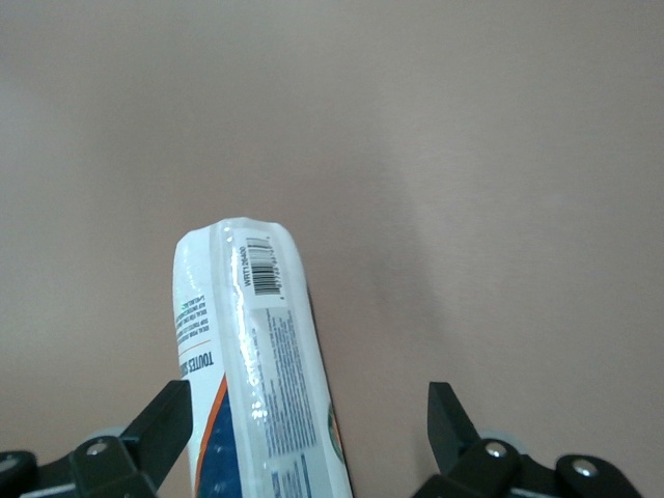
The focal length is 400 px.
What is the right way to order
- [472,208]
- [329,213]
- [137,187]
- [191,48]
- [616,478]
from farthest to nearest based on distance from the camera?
[191,48], [137,187], [329,213], [472,208], [616,478]

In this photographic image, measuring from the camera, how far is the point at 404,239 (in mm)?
251

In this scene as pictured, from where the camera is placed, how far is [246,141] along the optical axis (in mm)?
303

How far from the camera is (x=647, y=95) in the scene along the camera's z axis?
0.242m

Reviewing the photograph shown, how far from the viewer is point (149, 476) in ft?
0.387

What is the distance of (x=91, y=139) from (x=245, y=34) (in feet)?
0.523

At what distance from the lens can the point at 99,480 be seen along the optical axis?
0.089 meters

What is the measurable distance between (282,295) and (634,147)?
0.728 feet

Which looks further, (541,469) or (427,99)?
(427,99)

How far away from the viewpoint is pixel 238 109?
12.37 inches

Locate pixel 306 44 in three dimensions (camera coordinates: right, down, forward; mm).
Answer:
(-23, -167, 318)

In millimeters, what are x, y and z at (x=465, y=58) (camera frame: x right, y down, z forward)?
(91, -137, 280)

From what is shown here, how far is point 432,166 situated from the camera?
0.262 metres

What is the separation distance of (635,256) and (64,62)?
1.612 ft

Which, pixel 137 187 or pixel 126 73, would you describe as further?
pixel 126 73

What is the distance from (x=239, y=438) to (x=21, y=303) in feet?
0.833

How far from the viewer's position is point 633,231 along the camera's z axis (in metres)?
0.222
